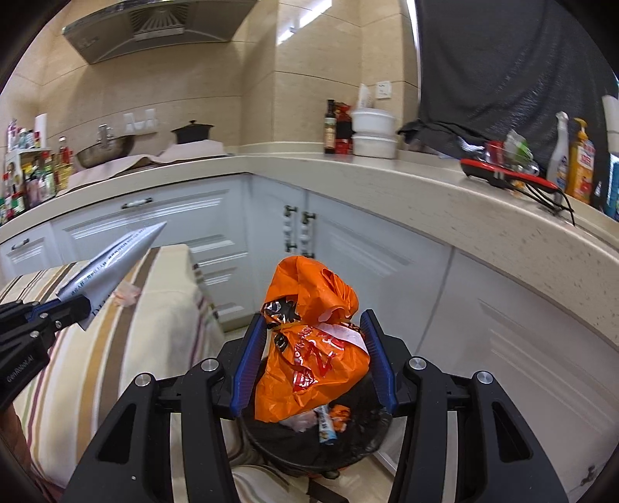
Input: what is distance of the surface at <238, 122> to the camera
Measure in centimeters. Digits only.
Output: 114.7
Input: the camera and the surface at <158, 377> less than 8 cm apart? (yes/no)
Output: no
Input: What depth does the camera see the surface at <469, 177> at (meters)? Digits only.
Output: 0.461
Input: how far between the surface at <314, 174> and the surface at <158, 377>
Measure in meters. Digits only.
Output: 0.388
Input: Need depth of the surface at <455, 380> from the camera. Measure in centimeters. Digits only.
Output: 6.6
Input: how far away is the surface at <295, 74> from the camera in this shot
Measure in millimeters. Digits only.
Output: 751
